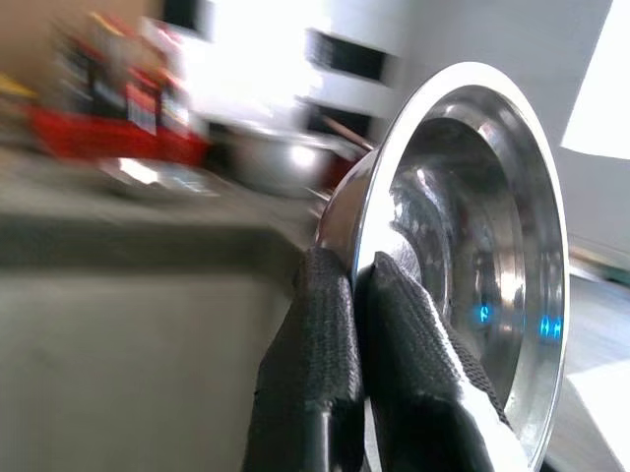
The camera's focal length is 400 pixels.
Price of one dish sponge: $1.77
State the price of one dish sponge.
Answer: One dish sponge costs $1.77.
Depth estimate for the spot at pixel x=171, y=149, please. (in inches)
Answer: 32.7 inches
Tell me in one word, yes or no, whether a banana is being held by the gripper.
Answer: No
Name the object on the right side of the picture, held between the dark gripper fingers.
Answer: A shiny metal bowl
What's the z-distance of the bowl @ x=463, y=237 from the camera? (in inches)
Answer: 7.5 inches
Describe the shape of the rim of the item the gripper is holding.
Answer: Round
